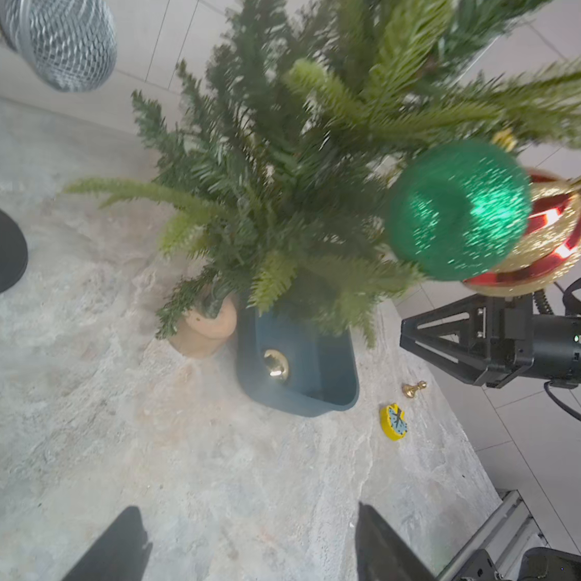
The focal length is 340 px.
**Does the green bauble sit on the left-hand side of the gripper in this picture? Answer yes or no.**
no

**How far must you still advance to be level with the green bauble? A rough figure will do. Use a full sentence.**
The fingertips would come level with the green bauble after a forward move of 3 inches.

